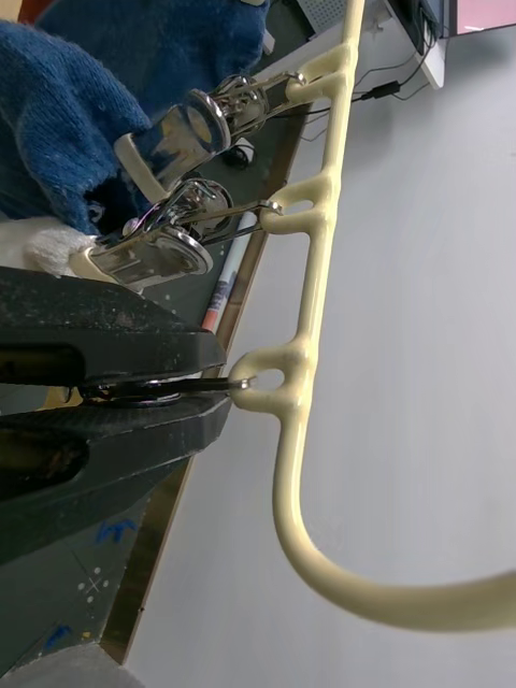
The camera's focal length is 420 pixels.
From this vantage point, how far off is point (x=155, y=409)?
7.8 cm

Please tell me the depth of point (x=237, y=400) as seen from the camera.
9.3 cm

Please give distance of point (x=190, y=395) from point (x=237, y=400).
1.0 cm

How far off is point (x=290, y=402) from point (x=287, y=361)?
0.9 cm

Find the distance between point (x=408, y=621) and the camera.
7.4 cm

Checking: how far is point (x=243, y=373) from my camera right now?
9.4 cm

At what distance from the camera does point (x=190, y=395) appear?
9.0 cm

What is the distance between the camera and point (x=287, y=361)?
8.9 cm

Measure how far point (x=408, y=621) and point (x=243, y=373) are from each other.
5.6 cm

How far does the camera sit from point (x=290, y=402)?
8.6 cm

